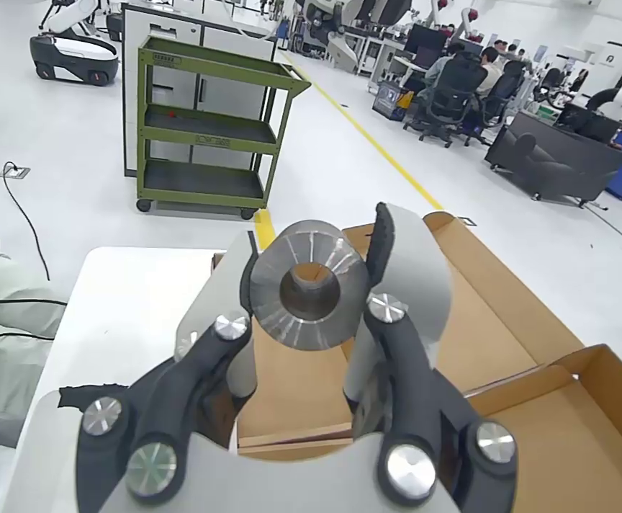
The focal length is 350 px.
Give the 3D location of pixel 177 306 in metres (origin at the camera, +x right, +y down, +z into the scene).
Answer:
(-0.226, 0.085, 0.570)

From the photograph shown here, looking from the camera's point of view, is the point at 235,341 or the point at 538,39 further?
the point at 538,39

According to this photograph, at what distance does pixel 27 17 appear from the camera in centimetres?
380.9

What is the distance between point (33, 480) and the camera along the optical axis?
0.351 metres

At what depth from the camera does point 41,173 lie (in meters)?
1.689

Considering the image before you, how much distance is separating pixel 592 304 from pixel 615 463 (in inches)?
90.22

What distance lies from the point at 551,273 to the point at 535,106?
7.421ft

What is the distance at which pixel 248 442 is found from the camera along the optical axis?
0.372 metres

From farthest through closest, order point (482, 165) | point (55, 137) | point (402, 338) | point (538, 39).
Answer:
point (538, 39), point (482, 165), point (55, 137), point (402, 338)

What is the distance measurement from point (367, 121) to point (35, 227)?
3224 mm

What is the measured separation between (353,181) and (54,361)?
221.0 centimetres

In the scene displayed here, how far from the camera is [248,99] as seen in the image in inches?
67.19

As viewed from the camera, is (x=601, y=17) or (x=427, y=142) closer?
(x=427, y=142)

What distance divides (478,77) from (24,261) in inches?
151.17

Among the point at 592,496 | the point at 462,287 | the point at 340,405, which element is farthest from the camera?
the point at 462,287

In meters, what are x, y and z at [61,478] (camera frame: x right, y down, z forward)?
(-0.272, 0.244, 0.360)

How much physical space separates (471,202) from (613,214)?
194.2 cm

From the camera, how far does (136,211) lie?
165.6cm

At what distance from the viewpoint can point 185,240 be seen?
1590mm

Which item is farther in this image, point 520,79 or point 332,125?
point 520,79

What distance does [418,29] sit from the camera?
141.32 inches

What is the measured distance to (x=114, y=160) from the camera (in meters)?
1.948

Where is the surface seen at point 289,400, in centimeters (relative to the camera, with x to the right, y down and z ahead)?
(-3.2, 20.1, 48.8)
